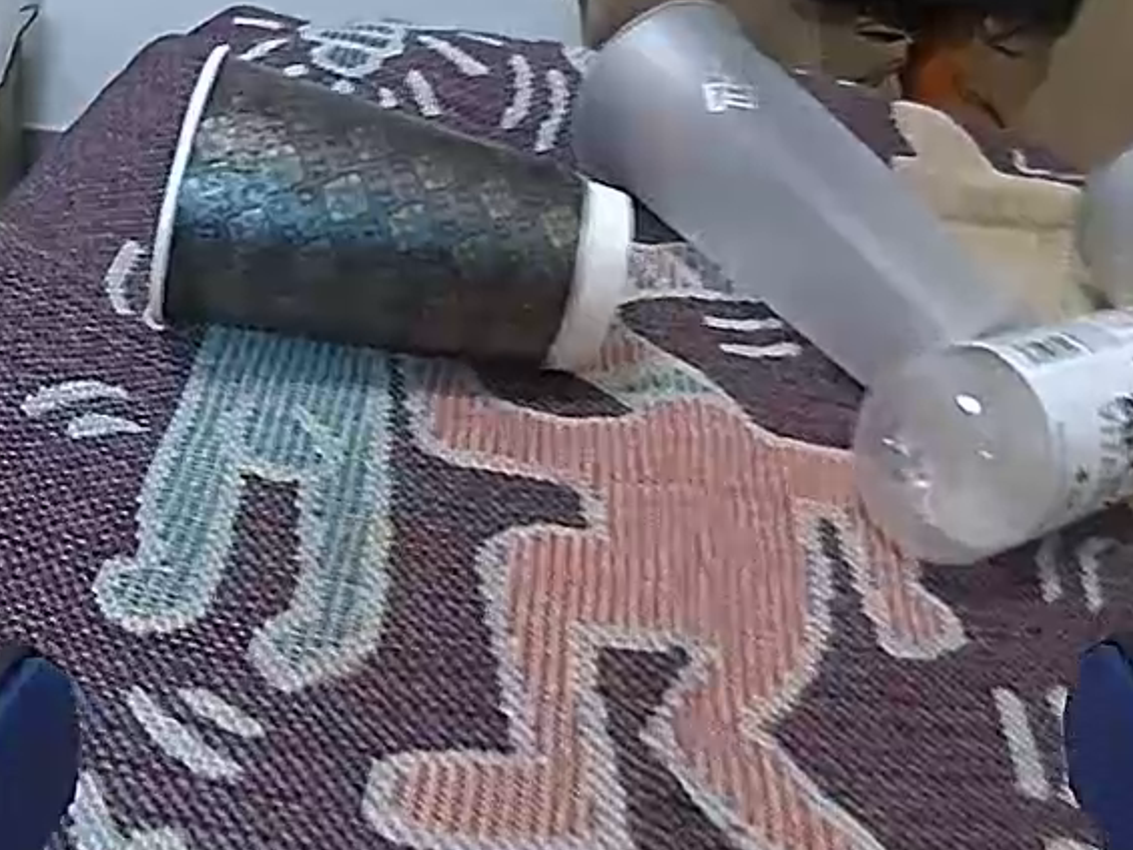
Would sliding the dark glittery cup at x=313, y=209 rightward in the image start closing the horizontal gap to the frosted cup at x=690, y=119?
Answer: Yes.
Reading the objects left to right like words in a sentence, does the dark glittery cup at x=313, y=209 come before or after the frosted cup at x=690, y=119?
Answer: Before.
